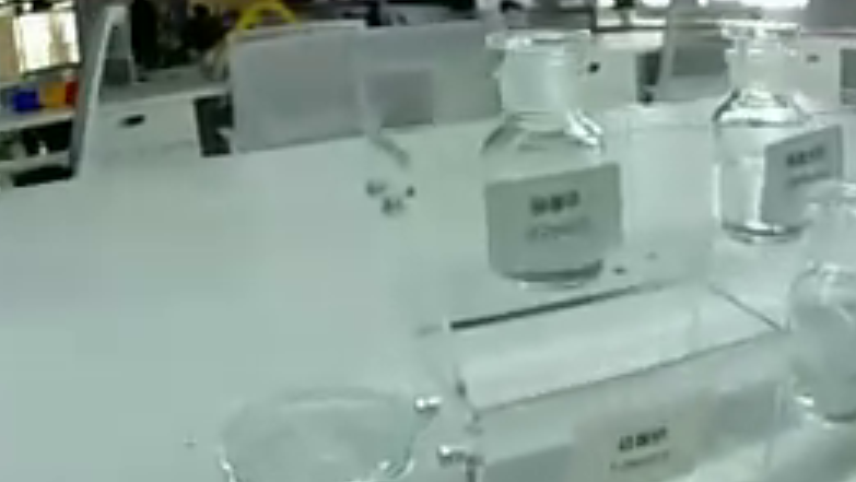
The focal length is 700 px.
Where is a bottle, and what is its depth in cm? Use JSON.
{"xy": [549, 195], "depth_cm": 21.8}
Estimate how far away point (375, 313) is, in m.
0.403
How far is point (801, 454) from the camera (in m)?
0.206
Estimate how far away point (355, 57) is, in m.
1.035
